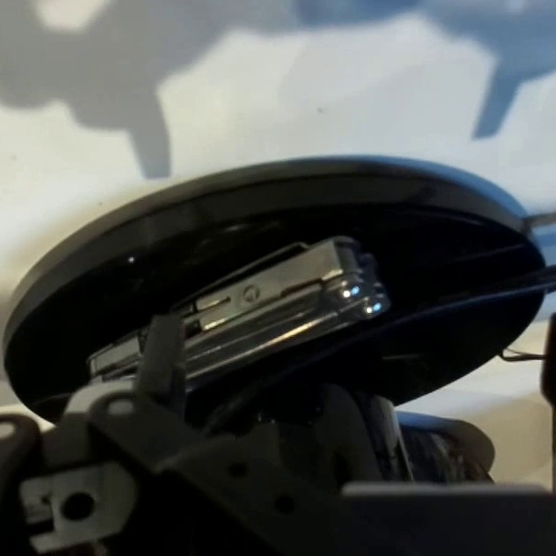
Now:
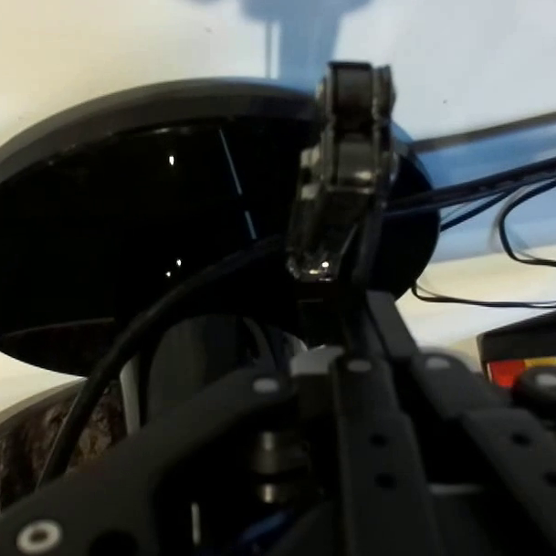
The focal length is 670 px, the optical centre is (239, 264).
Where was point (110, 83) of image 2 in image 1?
[203, 166]
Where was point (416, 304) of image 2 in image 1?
[497, 365]
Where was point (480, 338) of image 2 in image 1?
out of view
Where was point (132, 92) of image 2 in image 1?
[227, 175]
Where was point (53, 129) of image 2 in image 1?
[137, 216]
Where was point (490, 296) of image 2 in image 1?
out of view
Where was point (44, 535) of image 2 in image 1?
on the gripper
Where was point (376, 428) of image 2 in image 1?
on the gripper
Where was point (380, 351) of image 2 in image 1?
on the gripper
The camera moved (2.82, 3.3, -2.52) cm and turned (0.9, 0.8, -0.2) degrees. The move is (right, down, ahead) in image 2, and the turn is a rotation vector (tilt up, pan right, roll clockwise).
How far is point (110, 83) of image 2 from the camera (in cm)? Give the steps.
Match in image 1: (203, 166)
Lens distortion: small
Corrected for the turn = (203, 166) rotated by (-0.9, -0.8, 0.2) degrees = (194, 177)
Disparity in y = 177 - 83 = 94 px
Pixels from centre = 177 - 264 = -87 px
Depth = (focal length · move down - pixels from centre · move ahead) / disparity = (670 · 3.3 - (-87) · (-2.52)) / 94 = (2211 - 219.24) / 94 = 1991.76 / 94 = 21.2 cm
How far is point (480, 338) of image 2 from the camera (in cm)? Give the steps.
Match in image 1: out of view, so can't triangulate
Estimated depth ≈ 40.7 cm
